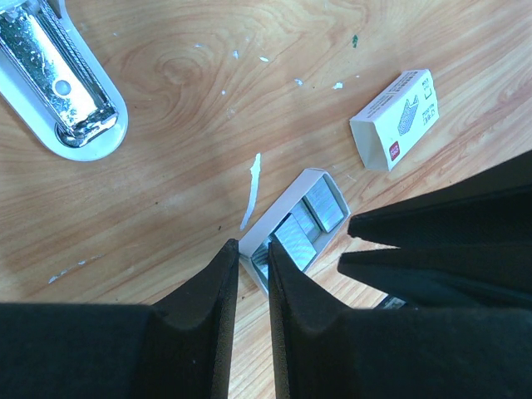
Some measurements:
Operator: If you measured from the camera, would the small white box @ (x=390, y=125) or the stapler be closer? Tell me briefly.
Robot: the stapler
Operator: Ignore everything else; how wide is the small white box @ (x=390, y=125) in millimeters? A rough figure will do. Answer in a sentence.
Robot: That'd be about 33 millimetres.
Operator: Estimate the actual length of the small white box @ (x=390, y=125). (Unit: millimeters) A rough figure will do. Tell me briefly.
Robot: Somewhere around 56 millimetres.
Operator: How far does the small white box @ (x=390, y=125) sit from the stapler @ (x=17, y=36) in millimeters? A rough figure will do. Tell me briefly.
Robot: Best guess: 157 millimetres.
